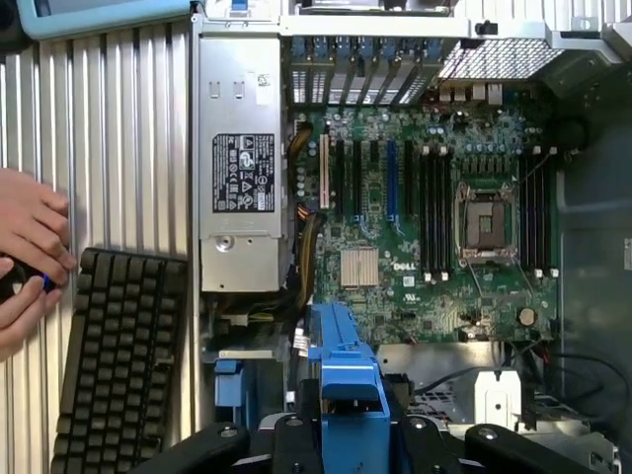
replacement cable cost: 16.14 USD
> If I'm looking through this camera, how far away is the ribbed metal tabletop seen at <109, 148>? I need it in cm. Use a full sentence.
The estimated depth of the ribbed metal tabletop seen at <109, 148> from the camera is 48.0cm.
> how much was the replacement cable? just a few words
16.14 USD
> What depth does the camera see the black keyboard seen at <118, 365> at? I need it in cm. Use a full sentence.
The black keyboard seen at <118, 365> has a depth from the camera of 44.8cm.
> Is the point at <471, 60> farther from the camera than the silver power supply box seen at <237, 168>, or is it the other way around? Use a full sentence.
Between the point at <471, 60> and the silver power supply box seen at <237, 168>, the one lying at greater depth is the point at <471, 60>.
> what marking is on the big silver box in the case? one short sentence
It has a black label with white text and symbols.
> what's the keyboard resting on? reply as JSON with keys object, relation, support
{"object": "keyboard", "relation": "on", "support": "ribbed surface"}
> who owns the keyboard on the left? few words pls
can't tell from the photo
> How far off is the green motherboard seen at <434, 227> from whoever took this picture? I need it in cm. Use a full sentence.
The camera is separated from the green motherboard seen at <434, 227> by 47.2cm.
